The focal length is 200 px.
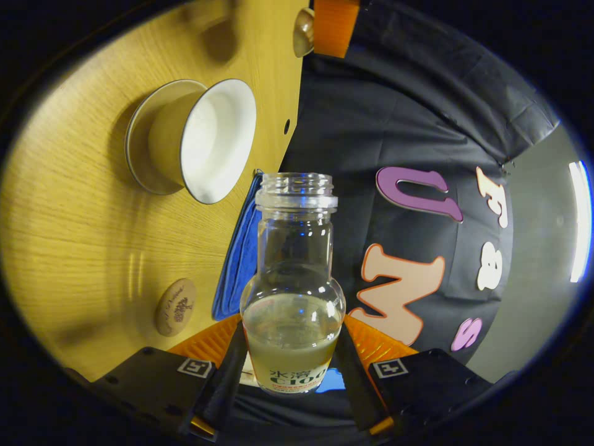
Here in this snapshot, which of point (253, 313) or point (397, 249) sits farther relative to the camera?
point (397, 249)

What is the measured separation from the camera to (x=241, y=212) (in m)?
0.408

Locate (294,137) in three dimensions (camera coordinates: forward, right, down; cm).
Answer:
(70.7, -1.0, -38.0)

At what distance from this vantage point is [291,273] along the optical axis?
3.62 inches

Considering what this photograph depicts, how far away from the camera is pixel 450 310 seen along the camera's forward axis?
51.6 cm

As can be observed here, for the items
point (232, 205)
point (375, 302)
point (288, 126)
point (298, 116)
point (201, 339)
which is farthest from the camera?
point (298, 116)

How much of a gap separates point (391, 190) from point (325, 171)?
0.808ft

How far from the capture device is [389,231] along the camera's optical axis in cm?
59.9

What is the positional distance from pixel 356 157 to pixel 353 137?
114 mm

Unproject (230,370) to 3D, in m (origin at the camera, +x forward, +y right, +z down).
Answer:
(0.064, -0.031, 0.078)

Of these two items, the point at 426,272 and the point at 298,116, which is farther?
the point at 298,116

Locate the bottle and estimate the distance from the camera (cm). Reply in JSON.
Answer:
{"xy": [292, 291], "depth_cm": 8.9}

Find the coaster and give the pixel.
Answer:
(175, 306)

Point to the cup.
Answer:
(205, 139)

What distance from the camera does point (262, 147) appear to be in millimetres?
445

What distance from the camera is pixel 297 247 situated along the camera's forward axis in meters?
0.090

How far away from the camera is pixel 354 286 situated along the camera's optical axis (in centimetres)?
54.8

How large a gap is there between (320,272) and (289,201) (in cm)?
4.2

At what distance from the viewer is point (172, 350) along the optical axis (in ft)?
0.217

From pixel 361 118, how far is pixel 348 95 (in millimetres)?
159
